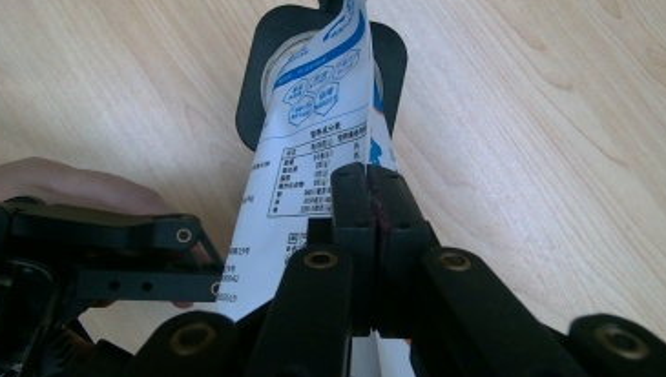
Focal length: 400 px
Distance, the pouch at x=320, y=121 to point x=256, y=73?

6.7 centimeters.

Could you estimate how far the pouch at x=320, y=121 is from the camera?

13.3 centimeters.

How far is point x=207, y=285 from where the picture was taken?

14.1 centimeters.

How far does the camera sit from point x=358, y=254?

8.1 centimeters.

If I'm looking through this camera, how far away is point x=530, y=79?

26.9 centimeters.

